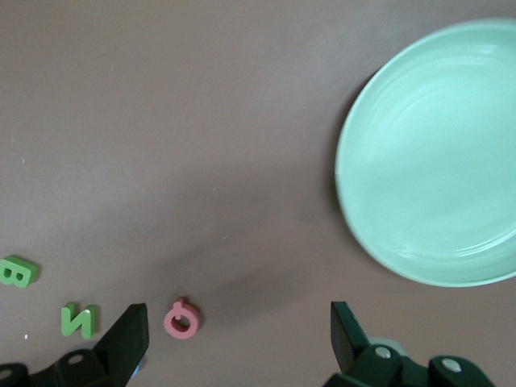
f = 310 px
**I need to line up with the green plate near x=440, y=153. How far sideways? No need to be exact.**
That's 16 cm right.

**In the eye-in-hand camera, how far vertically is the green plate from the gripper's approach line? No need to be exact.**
8 cm up in the wrist view.

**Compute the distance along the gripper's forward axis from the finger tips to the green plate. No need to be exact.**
10 cm from the fingertips.

